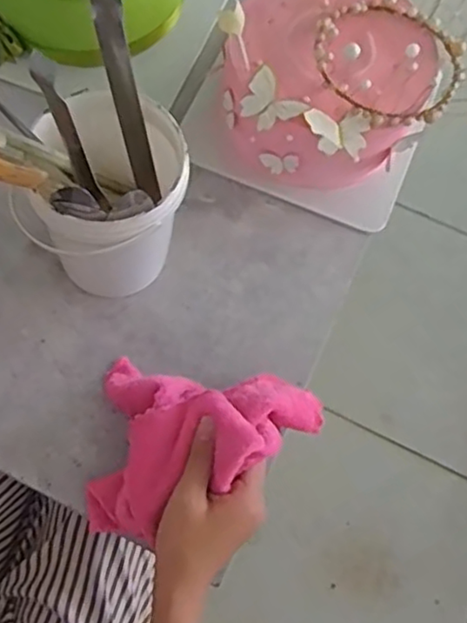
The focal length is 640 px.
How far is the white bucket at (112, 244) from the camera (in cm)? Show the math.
Endpoints: (100, 90), (100, 296)
Physical size ≈ 15.9 cm
Size in pixels = 296 - 90 = 206 px
Distance from the camera = focal length * physical size / size in pixels = 640 * 15.9 / 206 = 49.4 cm
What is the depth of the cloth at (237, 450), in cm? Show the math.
Endpoints: (108, 399), (319, 400)
Physical size ≈ 15.1 cm
Size in pixels = sqrt((319 - 108)^2 + (400 - 399)^2) = 211 px
Distance from the camera = focal length * physical size / size in pixels = 640 * 15.1 / 211 = 45.8 cm
